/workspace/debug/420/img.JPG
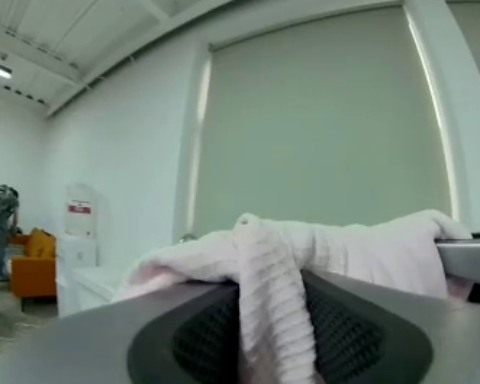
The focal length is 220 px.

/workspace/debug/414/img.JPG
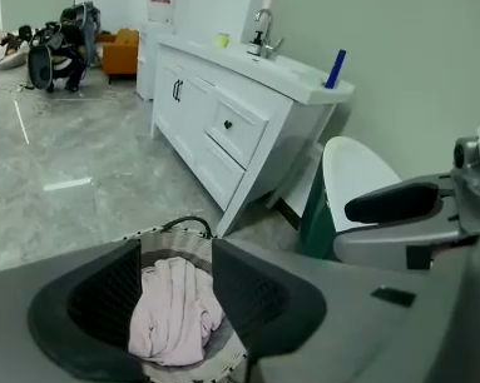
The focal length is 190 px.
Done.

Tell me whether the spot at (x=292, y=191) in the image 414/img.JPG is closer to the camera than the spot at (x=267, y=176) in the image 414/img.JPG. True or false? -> False
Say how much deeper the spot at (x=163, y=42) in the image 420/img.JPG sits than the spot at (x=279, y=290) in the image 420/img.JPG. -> 1.75 metres
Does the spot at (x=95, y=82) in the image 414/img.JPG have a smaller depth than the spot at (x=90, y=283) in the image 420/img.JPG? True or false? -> False
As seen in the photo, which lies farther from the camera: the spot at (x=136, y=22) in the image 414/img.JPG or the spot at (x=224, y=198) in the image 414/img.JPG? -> The spot at (x=136, y=22) in the image 414/img.JPG
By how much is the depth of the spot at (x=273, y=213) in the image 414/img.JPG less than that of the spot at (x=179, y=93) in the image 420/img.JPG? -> 0.26 metres
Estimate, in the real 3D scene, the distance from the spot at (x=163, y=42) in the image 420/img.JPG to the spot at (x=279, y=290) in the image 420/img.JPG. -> 2.42 metres
